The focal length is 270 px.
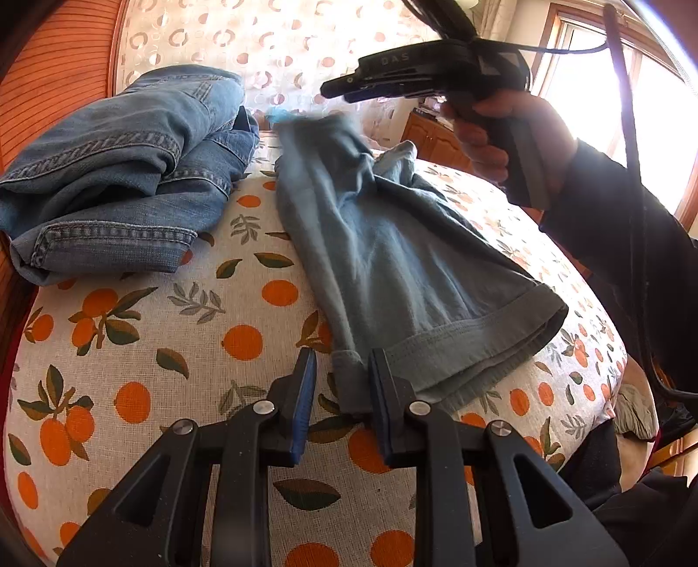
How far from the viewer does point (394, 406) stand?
7.9 cm

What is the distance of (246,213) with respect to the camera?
201 mm

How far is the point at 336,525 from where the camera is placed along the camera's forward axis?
0.080 meters

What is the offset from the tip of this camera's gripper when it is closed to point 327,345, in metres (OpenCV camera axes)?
(-0.008, -0.008, 0.009)

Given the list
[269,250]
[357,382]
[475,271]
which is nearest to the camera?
[357,382]

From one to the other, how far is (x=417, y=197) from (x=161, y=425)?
10.00 inches

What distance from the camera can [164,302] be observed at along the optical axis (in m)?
0.129

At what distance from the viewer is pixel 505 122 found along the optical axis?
14.4cm

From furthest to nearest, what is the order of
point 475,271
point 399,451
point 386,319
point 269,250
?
point 475,271
point 269,250
point 386,319
point 399,451

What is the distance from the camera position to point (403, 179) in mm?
290

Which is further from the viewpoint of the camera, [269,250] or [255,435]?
[269,250]

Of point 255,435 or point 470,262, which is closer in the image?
point 255,435

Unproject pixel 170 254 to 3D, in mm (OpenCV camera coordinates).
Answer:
(-93, -21, 123)

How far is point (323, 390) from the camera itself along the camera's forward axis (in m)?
0.122

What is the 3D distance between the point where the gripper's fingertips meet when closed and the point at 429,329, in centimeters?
5.4

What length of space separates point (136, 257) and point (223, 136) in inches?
6.44

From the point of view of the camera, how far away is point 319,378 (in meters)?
0.126

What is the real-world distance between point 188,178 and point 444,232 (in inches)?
8.17

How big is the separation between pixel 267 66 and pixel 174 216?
78.38 inches

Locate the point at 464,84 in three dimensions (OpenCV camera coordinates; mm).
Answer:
(87, -148, 133)

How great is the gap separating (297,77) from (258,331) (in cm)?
208.4

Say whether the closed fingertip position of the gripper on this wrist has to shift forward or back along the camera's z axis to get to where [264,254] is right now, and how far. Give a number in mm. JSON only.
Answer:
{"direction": "forward", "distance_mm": 44}

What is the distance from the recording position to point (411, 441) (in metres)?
0.067

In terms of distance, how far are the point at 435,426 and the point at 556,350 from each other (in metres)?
0.209

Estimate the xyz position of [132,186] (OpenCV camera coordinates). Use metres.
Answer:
(-0.110, -0.056, 0.101)

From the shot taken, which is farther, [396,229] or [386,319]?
[396,229]

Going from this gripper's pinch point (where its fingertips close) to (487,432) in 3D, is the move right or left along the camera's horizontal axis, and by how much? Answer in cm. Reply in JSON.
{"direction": "right", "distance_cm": 4.4}
